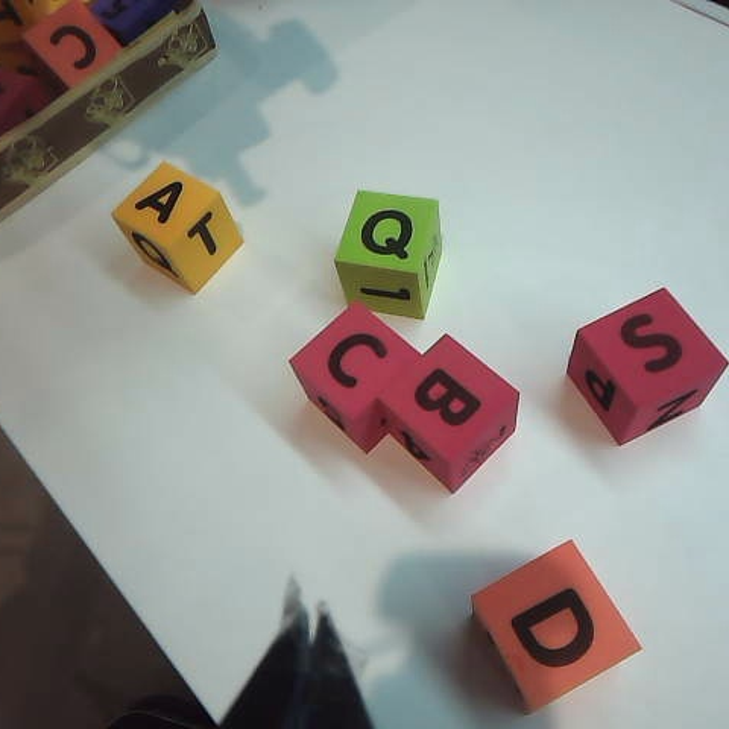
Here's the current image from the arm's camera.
Operator: Do I correct left or right to get aligned with the lime green block located at (388, 257)?
Robot: The side of the gripper that the lime green block located at (388, 257) is on is the right.
Operator: Tell me the sideways offset of the yellow-orange cube located at (175, 219) relative to the end effector. [inches]
Robot: Relative to the jaws, the side-to-side position of the yellow-orange cube located at (175, 219) is 4.7 inches left.
Operator: How far is the pink-red cube located at (644, 365) displaced sideways from the gripper fingers (inches)?
Robot: Compared with the fingertips, the pink-red cube located at (644, 365) sits off to the side by 5.3 inches right.
